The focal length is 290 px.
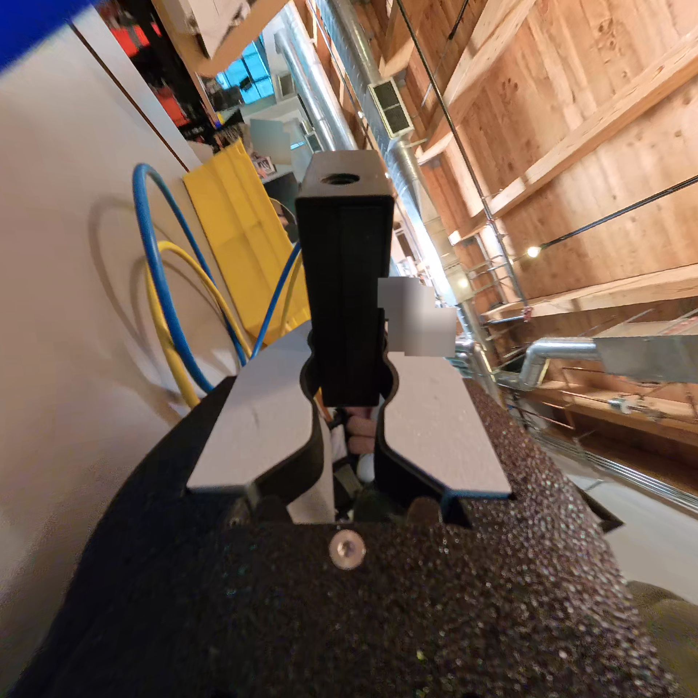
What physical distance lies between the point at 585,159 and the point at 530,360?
1.831 meters

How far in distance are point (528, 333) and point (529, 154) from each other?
7.212ft

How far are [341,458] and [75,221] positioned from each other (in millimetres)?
395

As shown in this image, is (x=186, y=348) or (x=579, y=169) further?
(x=579, y=169)

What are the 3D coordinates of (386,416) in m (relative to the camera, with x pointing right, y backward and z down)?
(0.010, -0.079, 0.018)

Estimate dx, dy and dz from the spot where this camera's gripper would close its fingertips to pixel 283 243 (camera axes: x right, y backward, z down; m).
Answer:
(-0.088, -0.249, -0.130)

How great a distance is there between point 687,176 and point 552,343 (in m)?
1.395

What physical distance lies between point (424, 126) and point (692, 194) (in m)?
3.300

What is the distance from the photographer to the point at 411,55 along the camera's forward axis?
3.862 metres

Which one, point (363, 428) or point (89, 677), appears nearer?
point (89, 677)

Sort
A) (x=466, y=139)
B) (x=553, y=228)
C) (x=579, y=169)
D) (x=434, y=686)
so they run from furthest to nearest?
(x=466, y=139), (x=553, y=228), (x=579, y=169), (x=434, y=686)

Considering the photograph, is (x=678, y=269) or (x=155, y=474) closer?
(x=155, y=474)

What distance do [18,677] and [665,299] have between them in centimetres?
305.3

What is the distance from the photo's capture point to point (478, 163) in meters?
3.607

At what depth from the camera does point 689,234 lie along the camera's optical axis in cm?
208.6

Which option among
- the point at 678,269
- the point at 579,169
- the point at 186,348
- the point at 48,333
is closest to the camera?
the point at 48,333

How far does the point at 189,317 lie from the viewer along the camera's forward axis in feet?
0.761

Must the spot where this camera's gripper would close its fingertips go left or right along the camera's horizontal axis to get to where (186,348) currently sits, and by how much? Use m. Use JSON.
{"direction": "left", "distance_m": 0.090}

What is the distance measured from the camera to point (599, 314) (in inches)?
118.74

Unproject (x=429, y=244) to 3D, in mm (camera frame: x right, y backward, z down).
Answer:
(1055, -3854, -1371)

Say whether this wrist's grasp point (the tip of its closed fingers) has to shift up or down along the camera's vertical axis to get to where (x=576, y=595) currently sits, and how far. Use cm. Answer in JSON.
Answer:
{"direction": "down", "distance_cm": 5.0}

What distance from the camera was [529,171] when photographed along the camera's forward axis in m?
2.598

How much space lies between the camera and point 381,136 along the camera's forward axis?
3.747m

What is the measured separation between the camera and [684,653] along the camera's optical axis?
0.760 feet

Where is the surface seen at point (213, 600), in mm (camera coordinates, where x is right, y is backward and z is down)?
(-20, -43, 37)

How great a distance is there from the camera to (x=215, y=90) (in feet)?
12.480

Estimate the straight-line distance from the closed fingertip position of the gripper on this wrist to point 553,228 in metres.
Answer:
3.821
